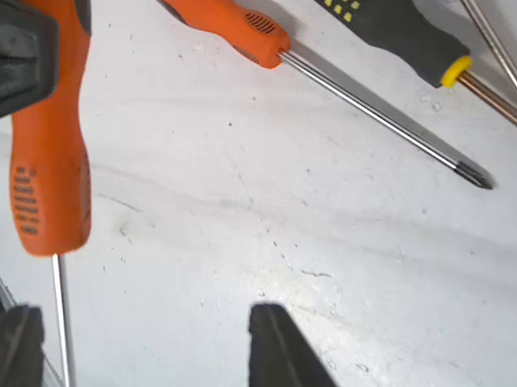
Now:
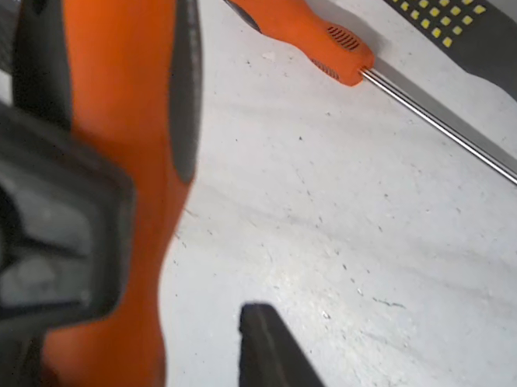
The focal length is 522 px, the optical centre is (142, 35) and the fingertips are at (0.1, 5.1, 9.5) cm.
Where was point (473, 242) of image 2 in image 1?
[385, 205]
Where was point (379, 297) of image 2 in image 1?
[307, 269]
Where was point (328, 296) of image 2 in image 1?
[262, 274]
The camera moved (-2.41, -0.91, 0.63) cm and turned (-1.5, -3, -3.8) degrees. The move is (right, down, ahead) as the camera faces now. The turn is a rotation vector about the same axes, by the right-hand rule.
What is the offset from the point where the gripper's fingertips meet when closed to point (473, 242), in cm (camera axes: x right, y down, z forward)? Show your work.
Same point in image 1: (385, 205)
Lens distortion: small
With the camera's turn undone = (385, 205) rotated by (1.5, 3, 3.8) degrees = (405, 211)
Shift in x = 405 − 473 = -68 px
Pixels from centre = 405 − 142 = 263 px
Depth = (focal length × move right − pixels from centre × move ahead) / shift = (522 × (-2.41) − 263 × 0.63) / (-68) = (-1258.02 − 165.69) / (-68) = -1423.71 / (-68) = 20.9 cm
Right of the camera ≈ 13.3 cm
Down from the camera ≈ 7.8 cm
From the fingertips = (right, down, depth) − fingertips = (13.3, 7.8, 20.9) − (0.1, 5.1, 9.5) = (13.2, 2.7, 11.4) cm
Between the fingers? no
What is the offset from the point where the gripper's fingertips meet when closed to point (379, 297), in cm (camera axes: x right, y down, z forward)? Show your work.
Same point in image 1: (307, 269)
Lens distortion: small
With the camera's turn undone = (307, 269) rotated by (1.5, 3, 3.8) degrees = (320, 268)
Shift in x = 320 − 379 = -59 px
Pixels from centre = 320 − 142 = 178 px
Depth = (focal length × move right − pixels from centre × move ahead) / shift = (522 × (-2.41) − 178 × 0.63) / (-59) = (-1258.02 − 112.14) / (-59) = -1370.16 / (-59) = 23.2 cm
Right of the camera ≈ 10.6 cm
Down from the camera ≈ 10.9 cm
From the fingertips = (right, down, depth) − fingertips = (10.6, 10.9, 23.2) − (0.1, 5.1, 9.5) = (10.5, 5.8, 13.7) cm
Between the fingers? no
